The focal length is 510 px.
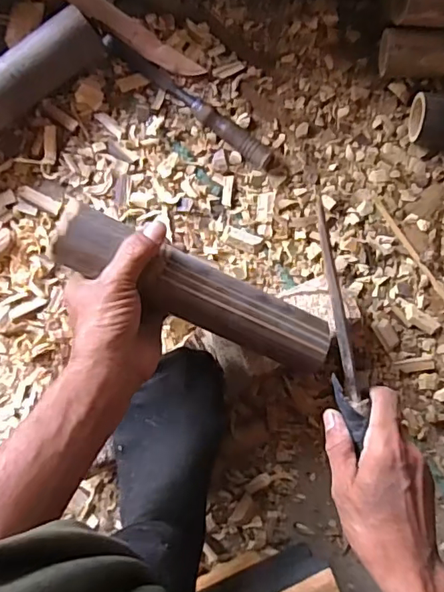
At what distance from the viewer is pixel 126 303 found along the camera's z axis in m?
0.41

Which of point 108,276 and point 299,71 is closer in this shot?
point 108,276

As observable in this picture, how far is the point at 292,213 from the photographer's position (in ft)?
1.95

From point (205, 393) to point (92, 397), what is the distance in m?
0.14

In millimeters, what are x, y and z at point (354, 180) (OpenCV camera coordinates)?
(161, -140, 597)

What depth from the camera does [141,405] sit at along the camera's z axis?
1.648 feet

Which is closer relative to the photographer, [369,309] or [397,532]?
[397,532]

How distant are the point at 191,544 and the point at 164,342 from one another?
0.663ft

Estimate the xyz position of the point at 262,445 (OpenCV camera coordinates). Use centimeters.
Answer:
(4.6, 16.4, 57.4)

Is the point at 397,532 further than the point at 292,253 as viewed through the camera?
No

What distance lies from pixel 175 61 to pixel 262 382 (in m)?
0.39

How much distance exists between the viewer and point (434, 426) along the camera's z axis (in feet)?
1.91

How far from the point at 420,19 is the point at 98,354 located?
482 mm

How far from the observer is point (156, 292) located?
43.8cm

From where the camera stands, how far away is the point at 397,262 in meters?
0.59

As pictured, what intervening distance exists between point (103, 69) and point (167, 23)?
96 mm

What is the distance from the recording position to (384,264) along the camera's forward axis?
0.59 meters

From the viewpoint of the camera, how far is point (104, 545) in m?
0.27

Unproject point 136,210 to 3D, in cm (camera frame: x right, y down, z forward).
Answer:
(-9.7, -9.9, 58.8)

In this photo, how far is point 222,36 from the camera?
1.987ft

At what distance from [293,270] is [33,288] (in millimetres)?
293
